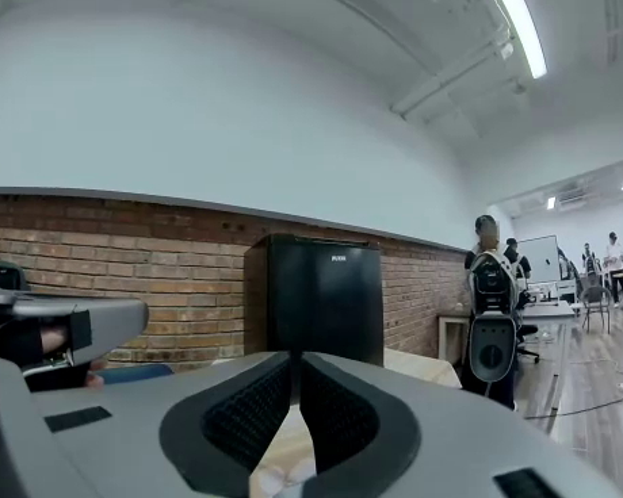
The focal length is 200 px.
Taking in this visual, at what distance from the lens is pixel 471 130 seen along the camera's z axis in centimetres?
233.6

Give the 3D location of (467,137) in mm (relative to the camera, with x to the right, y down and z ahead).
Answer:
(2364, -1666, 2477)

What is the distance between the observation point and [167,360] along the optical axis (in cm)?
68.0

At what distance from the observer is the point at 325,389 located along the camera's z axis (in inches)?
3.24

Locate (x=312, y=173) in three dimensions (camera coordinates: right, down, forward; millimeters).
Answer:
(7, -419, 1107)

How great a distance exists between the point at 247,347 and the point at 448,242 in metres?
2.15

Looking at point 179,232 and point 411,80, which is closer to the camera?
point 179,232

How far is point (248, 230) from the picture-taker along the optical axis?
987 millimetres

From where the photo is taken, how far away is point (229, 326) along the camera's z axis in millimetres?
855

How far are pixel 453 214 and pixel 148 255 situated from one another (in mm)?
2800

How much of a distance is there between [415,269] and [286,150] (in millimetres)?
1454

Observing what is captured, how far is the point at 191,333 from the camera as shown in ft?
2.50

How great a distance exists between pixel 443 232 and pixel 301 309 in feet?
6.53

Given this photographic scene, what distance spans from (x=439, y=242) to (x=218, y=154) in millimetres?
1984

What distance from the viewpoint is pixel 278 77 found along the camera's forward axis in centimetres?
110.8

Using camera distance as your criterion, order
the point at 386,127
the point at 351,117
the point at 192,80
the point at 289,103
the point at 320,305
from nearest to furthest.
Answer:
the point at 320,305
the point at 192,80
the point at 289,103
the point at 351,117
the point at 386,127

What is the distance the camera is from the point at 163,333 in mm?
696

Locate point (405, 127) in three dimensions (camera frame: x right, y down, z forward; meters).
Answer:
(1.015, -1.285, 1.923)

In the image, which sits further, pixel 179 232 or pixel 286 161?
pixel 286 161

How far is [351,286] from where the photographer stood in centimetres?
64.1

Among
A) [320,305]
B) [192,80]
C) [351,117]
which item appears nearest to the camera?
[320,305]

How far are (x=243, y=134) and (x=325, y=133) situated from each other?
0.57 metres

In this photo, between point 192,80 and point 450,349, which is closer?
point 192,80
